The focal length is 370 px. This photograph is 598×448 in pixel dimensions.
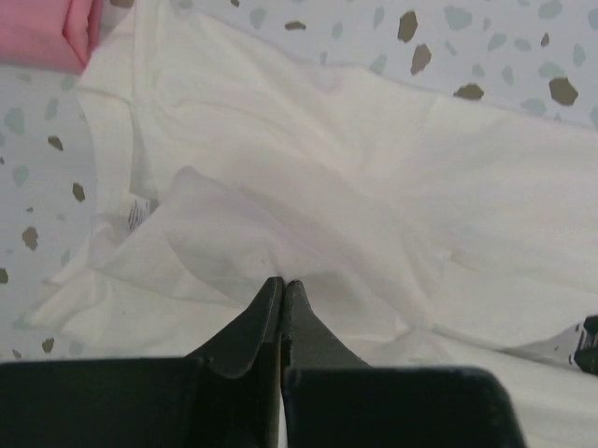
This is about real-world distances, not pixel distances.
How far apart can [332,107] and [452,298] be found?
0.514 ft

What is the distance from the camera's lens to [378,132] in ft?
0.814

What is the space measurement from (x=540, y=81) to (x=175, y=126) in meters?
0.250

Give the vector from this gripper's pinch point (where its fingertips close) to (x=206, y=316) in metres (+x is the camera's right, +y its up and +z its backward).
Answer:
(-0.060, -0.037, -0.101)

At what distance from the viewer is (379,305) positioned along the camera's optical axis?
22.7 centimetres

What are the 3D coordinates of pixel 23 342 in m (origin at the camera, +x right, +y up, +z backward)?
(-0.211, -0.086, -0.270)

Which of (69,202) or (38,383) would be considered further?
(69,202)

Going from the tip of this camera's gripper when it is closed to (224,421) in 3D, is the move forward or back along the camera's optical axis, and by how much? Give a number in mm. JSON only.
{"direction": "back", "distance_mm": 100}

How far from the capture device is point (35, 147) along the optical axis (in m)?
0.258

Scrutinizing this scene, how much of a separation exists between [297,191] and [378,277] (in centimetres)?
8.1

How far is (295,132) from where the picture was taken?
0.821 ft

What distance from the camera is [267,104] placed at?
0.249 m

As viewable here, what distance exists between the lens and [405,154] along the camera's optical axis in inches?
9.78

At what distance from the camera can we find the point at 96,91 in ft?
0.829

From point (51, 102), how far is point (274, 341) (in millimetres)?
267

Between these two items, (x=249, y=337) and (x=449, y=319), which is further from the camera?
(x=449, y=319)

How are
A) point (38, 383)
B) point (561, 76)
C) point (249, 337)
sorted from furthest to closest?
point (561, 76), point (249, 337), point (38, 383)

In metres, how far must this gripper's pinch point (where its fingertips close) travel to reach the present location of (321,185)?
0.118

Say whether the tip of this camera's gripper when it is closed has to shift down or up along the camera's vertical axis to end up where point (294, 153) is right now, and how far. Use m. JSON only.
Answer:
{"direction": "up", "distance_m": 0.075}

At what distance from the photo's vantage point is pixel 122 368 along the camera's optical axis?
33mm

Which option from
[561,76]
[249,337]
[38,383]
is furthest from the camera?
[561,76]

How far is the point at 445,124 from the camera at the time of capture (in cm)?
24.6

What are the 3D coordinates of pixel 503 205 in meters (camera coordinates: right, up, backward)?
(0.136, 0.015, -0.249)

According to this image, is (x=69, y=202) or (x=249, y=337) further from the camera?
(x=69, y=202)

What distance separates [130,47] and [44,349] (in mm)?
230

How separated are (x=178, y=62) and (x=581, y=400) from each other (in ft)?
1.216

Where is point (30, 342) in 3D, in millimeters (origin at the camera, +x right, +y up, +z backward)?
(-206, -86, -269)
